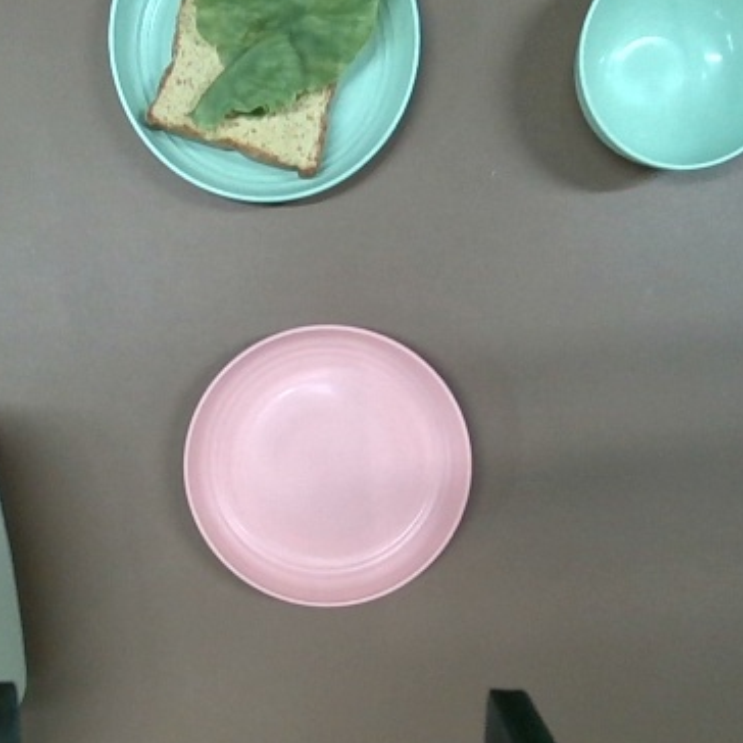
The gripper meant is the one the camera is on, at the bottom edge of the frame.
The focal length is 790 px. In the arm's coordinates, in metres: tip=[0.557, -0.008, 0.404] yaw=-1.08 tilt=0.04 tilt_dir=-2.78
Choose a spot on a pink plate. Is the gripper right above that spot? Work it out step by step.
Pink plate: at (329, 462)
Spot straight below the gripper: (293, 450)
Gap right in the image ≈ 0.026 m
Gap up in the image ≈ -0.008 m
Image right, in the arm's axes = (cos(yaw), sin(yaw)) = (cos(-1.08), sin(-1.08)) = (0.471, -0.882)
Image up, in the arm's axes = (-sin(yaw), cos(yaw)) = (0.882, 0.471)
Move = gap right × image right + gap up × image up = 0.026 × (0.471, -0.882) + (-0.008) × (0.882, 0.471) = (0.005, -0.027) m
New position = tip + move = (0.557, -0.008) + (0.005, -0.027) = (0.562, -0.035) m
Distance to move = √(0.005² + (-0.027)²) = 0.027 m
Lined up (within 0.02 m)? 0.027 ≥ 0.02, so no
